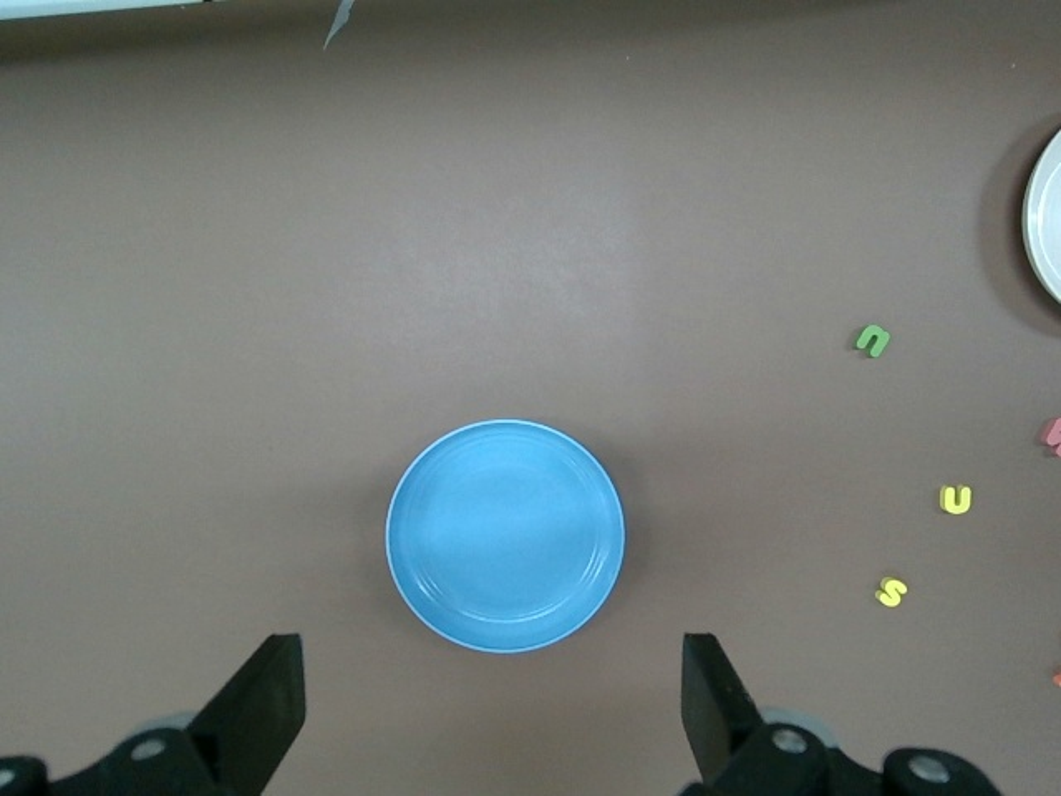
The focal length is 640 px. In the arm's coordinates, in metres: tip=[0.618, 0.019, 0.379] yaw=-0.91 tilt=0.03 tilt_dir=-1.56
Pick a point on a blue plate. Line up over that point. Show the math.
Blue plate: at (506, 534)
Where the gripper would land: (514, 433)
Error right in the image: about -0.008 m
Error up in the image: about -0.087 m
Image right, in the arm's axes = (cos(yaw), sin(yaw)) = (cos(-0.91), sin(-0.91)) = (0.614, -0.790)
Image up, in the arm's axes = (-sin(yaw), cos(yaw)) = (0.790, 0.614)
Move = error right * image right + error up * image up = -0.008 * (0.614, -0.790) + (-0.087) * (0.790, 0.614) = (-0.074, -0.047) m
New position = tip + move = (0.618, 0.019) + (-0.074, -0.047) = (0.544, -0.028) m
Distance to move = sqrt((-0.074)^2 + (-0.047)^2) = 0.088 m
Lined up before the move (within 0.02 m)? 0.088 >= 0.02, so no
